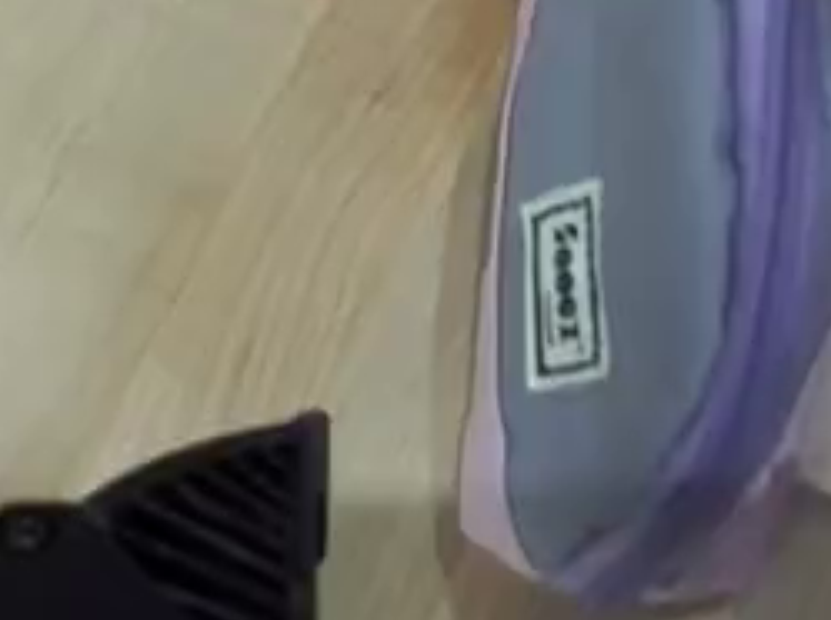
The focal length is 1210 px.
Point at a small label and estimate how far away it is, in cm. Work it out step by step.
Pixel: (562, 218)
Opposite edges: (561, 189), (569, 385)
Size in the image = sqrt((569 - 561)^2 + (385 - 189)^2) = 196 px
Real size ≈ 3.9 cm
Distance from the camera = focal length * real size / size in the image = 1210 * 3.9 / 196 = 24.1 cm
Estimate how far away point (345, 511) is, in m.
0.289
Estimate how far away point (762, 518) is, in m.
0.268
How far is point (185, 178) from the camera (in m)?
0.310
